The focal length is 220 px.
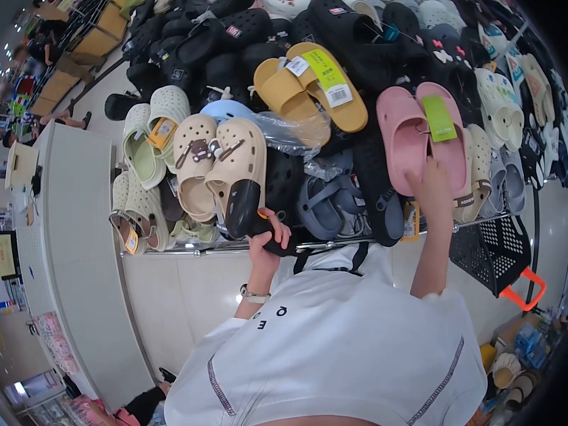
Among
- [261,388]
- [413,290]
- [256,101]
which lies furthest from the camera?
[256,101]

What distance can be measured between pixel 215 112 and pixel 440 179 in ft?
1.64

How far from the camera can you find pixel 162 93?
1.591ft

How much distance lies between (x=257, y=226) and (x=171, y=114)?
388 mm

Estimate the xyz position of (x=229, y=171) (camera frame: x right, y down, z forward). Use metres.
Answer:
(-0.102, -0.078, 0.398)

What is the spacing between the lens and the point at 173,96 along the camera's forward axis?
48.8cm

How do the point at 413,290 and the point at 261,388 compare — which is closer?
the point at 261,388

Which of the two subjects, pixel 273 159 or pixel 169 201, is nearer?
pixel 273 159

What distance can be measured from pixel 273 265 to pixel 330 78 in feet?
1.26

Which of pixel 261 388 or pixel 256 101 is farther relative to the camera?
pixel 256 101

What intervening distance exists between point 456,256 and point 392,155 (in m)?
1.16

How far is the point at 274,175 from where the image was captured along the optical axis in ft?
1.60

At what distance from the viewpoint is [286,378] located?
15.5 centimetres

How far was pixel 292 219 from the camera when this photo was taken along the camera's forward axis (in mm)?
556

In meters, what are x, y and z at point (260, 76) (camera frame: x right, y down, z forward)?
(-0.043, -0.313, 0.429)

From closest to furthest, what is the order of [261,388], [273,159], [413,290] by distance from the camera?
1. [261,388]
2. [413,290]
3. [273,159]

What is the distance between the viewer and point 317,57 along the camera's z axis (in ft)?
1.21

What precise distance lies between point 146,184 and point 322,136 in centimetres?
47.9

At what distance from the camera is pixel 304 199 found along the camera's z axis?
532 millimetres

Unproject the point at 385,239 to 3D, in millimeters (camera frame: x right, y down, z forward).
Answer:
(240, 61, 474)

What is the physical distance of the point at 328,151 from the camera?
54.5 centimetres

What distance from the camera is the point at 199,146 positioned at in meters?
0.43

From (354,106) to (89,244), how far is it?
6.705ft
